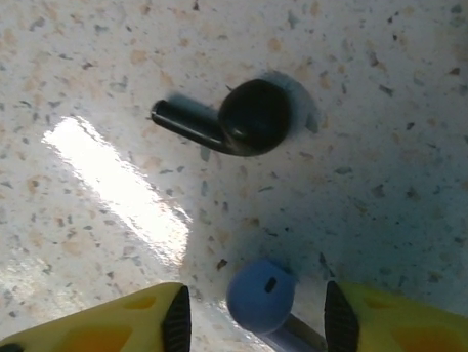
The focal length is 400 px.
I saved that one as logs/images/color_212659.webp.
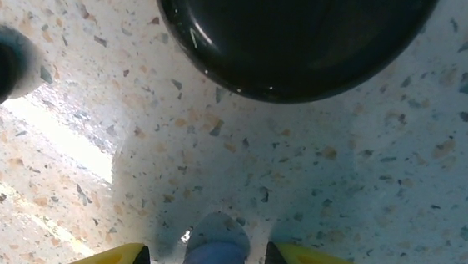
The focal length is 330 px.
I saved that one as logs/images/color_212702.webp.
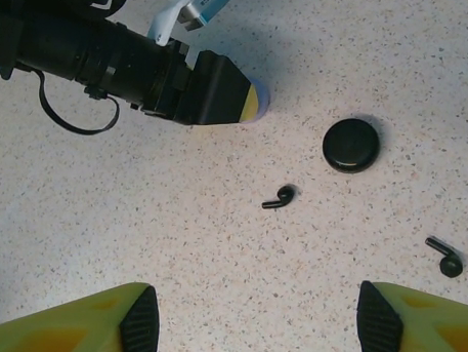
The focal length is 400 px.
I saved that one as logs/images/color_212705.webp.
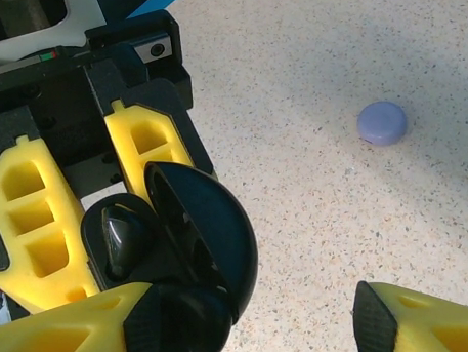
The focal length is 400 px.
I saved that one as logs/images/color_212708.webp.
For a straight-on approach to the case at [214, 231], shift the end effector 1.0 cm left and 1.1 cm up.
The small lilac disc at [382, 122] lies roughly 34.6 cm from the fingertips.
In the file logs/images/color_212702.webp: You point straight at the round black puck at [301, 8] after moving 1.5 cm right and 6.8 cm up.
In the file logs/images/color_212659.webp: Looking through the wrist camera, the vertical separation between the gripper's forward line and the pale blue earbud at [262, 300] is 0.2 cm up.
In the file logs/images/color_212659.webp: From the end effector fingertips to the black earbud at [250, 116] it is 4.3 cm.
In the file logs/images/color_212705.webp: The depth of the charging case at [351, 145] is 34.0 cm.
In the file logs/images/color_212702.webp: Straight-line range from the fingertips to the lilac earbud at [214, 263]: 0.5 cm.
